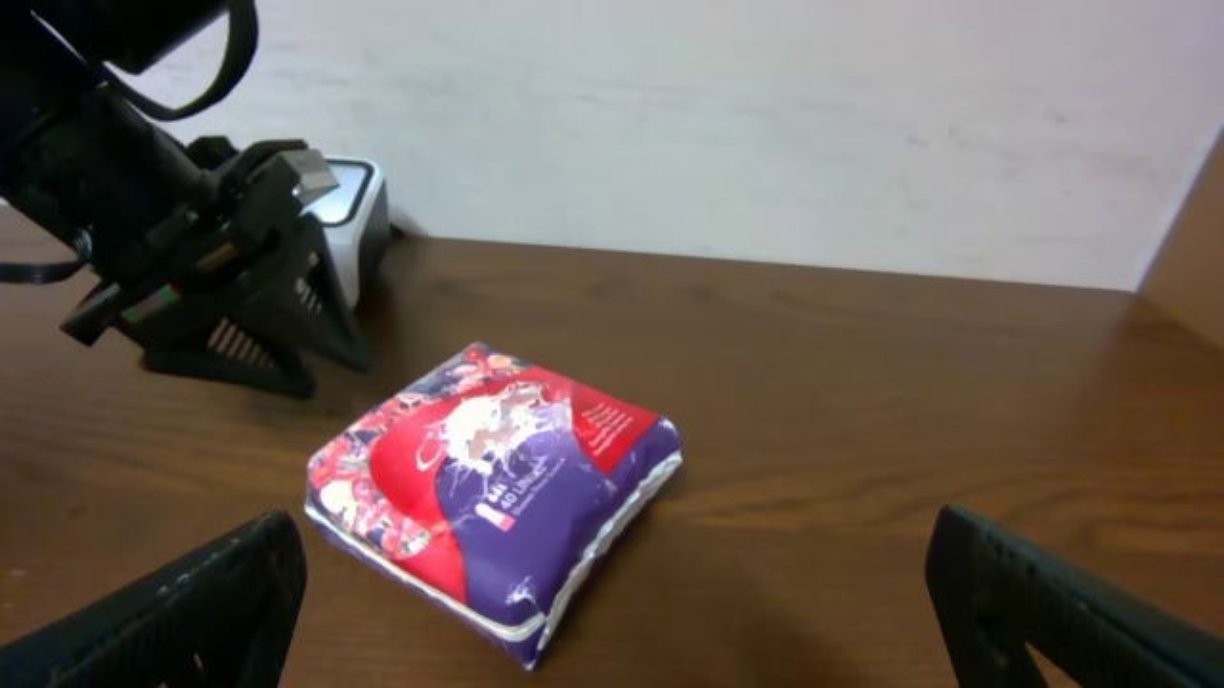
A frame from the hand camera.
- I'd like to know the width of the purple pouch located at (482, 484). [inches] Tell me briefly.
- Around 4.8 inches, I'd say.
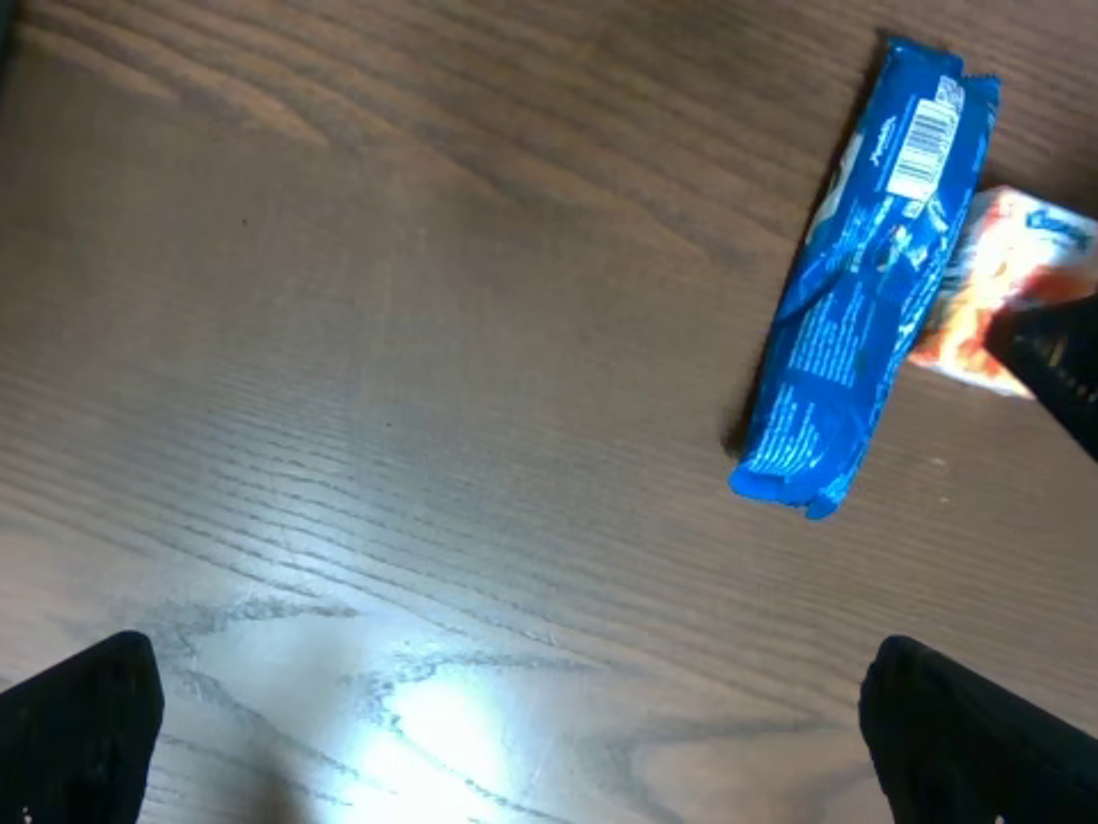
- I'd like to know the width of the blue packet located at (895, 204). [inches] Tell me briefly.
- Around 2.2 inches, I'd say.
